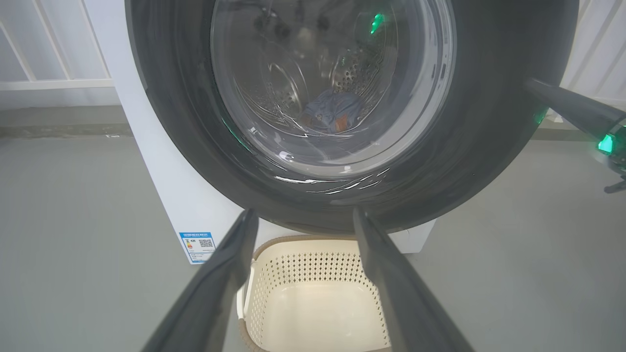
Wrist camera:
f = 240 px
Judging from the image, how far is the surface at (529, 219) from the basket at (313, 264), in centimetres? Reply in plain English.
As the crow flies, the surface at (529, 219) to the basket at (313, 264) is 72.5 centimetres.
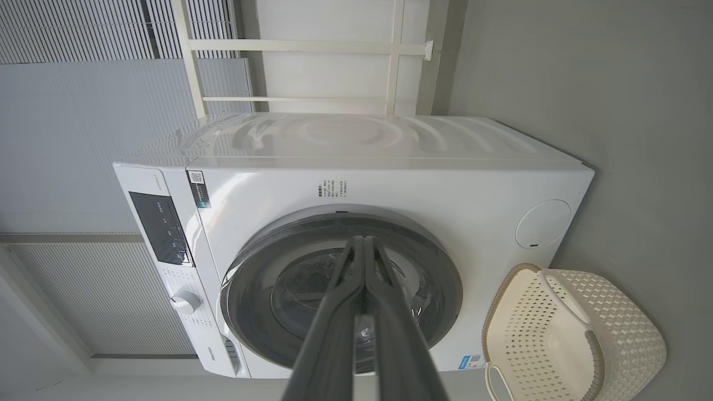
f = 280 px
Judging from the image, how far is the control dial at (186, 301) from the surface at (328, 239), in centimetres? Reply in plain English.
As the crow flies, the control dial at (186, 301) to the surface at (328, 239) is 34.5 centimetres.
